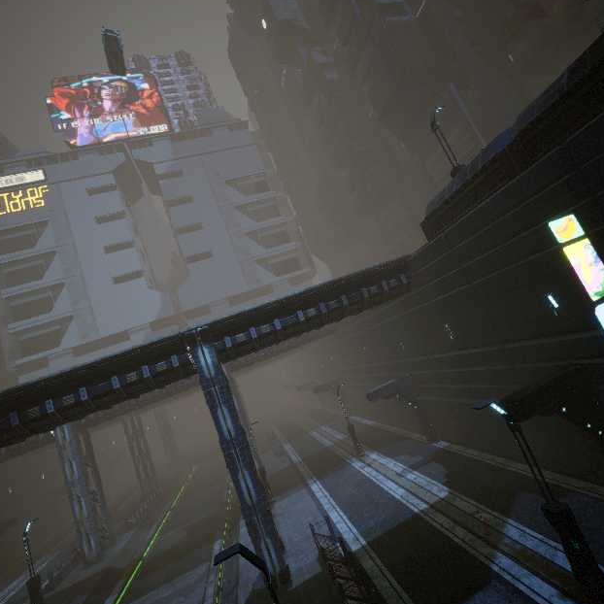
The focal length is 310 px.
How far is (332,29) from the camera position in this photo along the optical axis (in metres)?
42.4

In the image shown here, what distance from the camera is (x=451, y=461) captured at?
18.4m

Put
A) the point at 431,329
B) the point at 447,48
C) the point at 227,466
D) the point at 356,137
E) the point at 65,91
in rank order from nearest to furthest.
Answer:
the point at 227,466, the point at 431,329, the point at 447,48, the point at 356,137, the point at 65,91

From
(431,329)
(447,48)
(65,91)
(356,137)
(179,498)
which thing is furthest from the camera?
(65,91)

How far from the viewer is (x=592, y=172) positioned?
910 centimetres

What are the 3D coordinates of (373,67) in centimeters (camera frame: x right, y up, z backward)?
(779, 2554, -3366)

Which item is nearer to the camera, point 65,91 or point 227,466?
point 227,466

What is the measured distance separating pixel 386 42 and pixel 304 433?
143 ft

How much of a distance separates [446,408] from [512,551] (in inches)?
373

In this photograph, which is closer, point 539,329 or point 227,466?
point 539,329

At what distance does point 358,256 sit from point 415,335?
120 ft

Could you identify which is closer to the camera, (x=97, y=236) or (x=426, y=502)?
(x=426, y=502)

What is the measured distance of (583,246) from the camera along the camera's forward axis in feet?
30.8

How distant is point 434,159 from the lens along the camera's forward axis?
32.8 meters

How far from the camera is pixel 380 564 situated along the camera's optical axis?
497 inches

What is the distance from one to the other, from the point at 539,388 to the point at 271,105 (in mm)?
75870

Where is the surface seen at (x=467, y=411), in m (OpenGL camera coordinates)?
(9.59, -6.32, -17.99)

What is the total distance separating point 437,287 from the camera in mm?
16953

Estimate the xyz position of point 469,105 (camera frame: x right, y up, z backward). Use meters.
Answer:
(15.01, 17.61, -27.67)

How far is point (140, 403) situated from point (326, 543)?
20655mm

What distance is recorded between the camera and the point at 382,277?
59.5ft

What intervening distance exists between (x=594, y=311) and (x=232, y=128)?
7332cm

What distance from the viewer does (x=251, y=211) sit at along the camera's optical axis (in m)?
62.6
